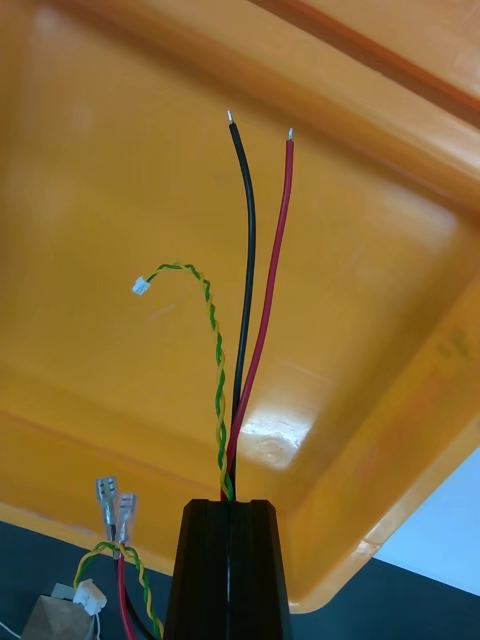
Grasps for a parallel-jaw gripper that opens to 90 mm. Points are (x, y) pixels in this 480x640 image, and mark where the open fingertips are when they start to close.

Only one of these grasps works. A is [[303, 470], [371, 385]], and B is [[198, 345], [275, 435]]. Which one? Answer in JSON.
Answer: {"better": "B", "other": "misses"}

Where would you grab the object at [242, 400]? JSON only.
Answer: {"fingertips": [[222, 416], [273, 387]]}

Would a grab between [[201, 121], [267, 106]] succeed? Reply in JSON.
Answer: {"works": false, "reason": "slips"}

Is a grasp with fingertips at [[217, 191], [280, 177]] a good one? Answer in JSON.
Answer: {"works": true}

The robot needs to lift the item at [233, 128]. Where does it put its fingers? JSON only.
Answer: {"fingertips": [[228, 180], [264, 169]]}

